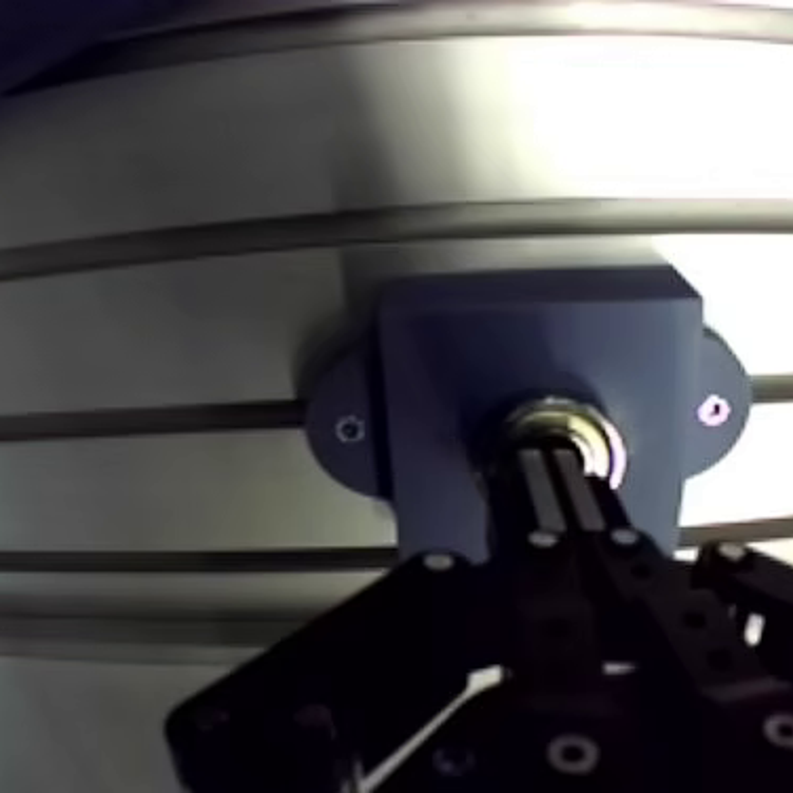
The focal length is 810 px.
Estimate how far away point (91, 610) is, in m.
0.25
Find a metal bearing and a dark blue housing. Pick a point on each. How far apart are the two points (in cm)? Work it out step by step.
Metal bearing: pixel (600, 439), depth ≈ 18.2 cm
Dark blue housing: pixel (536, 349), depth ≈ 18.1 cm
Difference across the image ≈ 2.5 cm
Depth difference = 18.2 - 18.1 = 0.1 cm
Total distance = √(difference across the image² + depth difference²) = √(2.5² + 0.1²) = 2.5 cm
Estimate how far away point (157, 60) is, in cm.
17.8
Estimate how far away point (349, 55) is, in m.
0.17
